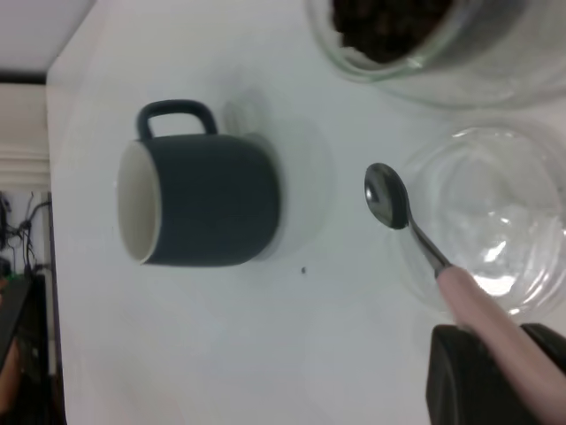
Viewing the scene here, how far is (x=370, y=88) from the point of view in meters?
0.289

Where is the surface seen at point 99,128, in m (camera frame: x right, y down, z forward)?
(-0.223, -0.111, 0.676)

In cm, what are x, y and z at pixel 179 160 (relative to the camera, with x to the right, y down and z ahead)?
(-6.0, -3.4, 32.5)

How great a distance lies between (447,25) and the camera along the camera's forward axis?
164mm

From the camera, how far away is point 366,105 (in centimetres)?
29.2

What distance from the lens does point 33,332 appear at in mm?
1358

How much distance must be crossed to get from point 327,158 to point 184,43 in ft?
0.714

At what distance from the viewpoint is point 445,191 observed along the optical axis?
0.253 m

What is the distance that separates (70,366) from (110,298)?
24.8cm

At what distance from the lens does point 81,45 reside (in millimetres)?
715

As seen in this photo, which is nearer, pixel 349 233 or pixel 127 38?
pixel 349 233

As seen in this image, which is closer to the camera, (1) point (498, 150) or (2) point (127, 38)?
(1) point (498, 150)

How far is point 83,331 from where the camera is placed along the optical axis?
778 millimetres

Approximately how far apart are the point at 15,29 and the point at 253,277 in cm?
55.9

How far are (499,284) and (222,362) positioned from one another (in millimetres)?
269

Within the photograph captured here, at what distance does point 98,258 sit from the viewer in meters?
0.705

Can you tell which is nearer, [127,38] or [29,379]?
[127,38]

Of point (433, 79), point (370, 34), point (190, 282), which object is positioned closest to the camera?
point (370, 34)

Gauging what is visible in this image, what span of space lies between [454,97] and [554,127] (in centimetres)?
4.9

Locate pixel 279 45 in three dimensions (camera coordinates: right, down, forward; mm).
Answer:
(1, -113, 353)

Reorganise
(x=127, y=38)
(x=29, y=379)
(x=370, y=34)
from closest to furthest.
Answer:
1. (x=370, y=34)
2. (x=127, y=38)
3. (x=29, y=379)

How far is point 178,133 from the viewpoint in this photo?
0.488 metres

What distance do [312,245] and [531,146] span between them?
152mm
